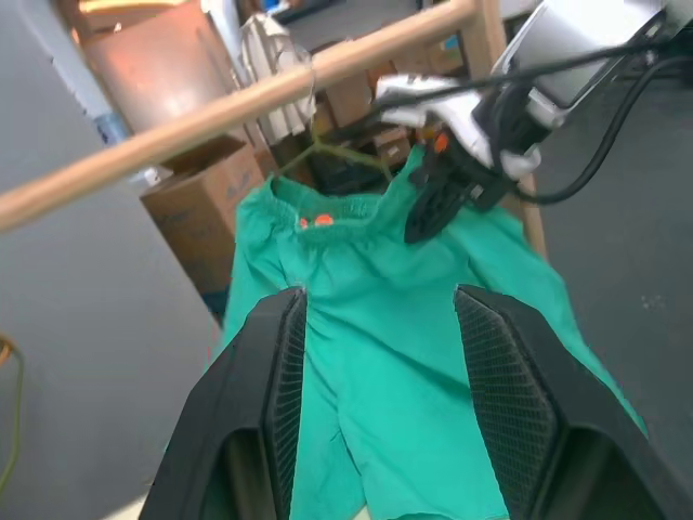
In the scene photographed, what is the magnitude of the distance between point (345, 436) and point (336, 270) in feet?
0.47

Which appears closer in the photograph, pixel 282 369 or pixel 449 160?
pixel 282 369

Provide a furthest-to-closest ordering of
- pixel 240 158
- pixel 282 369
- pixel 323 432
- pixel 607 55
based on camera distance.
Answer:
pixel 240 158 → pixel 323 432 → pixel 607 55 → pixel 282 369

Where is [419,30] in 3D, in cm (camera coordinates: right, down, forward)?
(6.1, -19.4, 35.5)

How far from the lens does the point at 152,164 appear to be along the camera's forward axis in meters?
0.32

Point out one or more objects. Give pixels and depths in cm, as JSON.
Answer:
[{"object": "wooden rail", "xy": [227, 108], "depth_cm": 32.3}]

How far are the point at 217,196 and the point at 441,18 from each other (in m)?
0.69

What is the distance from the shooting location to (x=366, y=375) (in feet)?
1.20

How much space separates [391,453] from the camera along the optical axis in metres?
0.32

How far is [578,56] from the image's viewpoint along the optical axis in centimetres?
24.3

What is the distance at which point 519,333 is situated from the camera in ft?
0.24

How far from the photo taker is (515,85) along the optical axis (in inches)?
10.54

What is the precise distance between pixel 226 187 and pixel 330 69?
2.230 feet

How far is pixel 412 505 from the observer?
284 mm

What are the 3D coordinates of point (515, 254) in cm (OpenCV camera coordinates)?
(14.4, -0.7, 36.5)

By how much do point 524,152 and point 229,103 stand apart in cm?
22.0

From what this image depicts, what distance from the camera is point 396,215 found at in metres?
0.37
